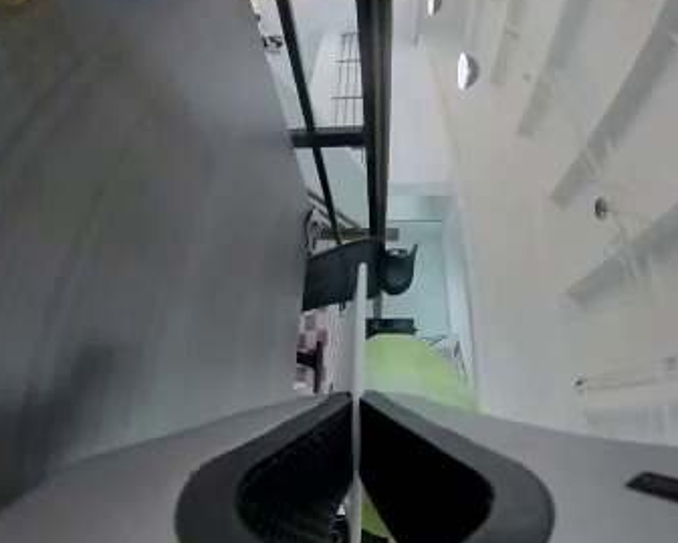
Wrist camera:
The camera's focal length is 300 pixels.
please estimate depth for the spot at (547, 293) 3.42 m
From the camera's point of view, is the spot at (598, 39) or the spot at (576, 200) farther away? the spot at (576, 200)
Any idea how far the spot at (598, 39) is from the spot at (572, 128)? 1.08 m
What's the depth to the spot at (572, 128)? 2.83 m
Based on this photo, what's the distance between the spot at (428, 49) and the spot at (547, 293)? 5.07 m
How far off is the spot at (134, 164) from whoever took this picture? 0.24 m
